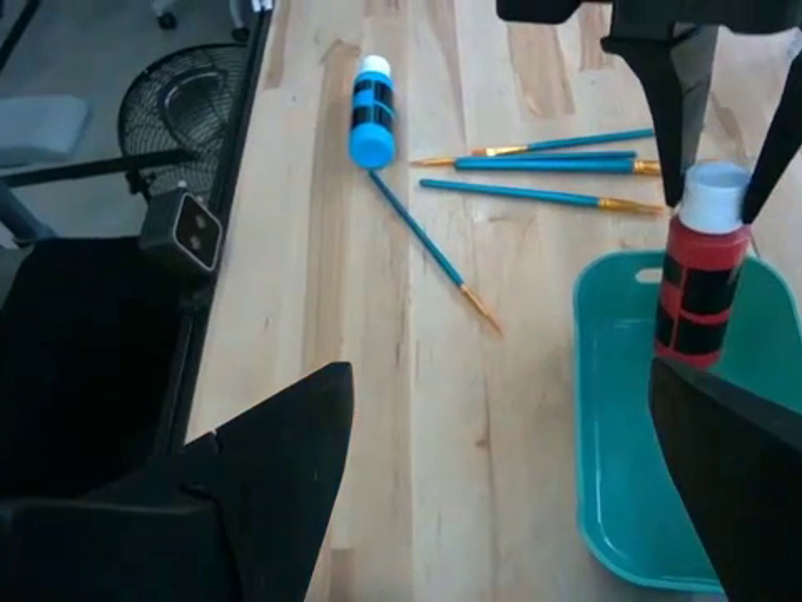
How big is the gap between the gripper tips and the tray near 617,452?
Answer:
20.3 cm
